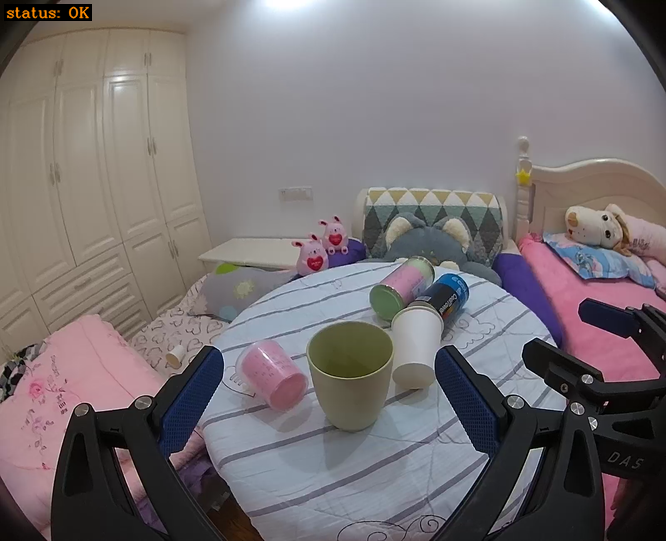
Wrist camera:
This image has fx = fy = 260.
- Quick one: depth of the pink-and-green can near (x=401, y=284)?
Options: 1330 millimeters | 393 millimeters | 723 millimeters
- 393 millimeters
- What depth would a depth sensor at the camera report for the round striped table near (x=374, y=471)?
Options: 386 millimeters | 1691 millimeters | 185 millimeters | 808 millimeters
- 185 millimeters
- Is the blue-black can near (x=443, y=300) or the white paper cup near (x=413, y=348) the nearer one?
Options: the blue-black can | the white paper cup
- the white paper cup
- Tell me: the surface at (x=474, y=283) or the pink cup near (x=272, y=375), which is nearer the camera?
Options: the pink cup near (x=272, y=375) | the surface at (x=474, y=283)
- the pink cup near (x=272, y=375)
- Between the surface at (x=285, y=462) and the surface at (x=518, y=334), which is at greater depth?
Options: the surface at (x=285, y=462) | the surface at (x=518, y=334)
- the surface at (x=518, y=334)
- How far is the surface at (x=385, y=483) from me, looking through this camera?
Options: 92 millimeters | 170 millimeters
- 170 millimeters
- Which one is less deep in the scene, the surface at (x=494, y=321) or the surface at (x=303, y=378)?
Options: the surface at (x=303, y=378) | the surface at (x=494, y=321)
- the surface at (x=303, y=378)
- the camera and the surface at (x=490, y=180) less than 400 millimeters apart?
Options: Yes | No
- No
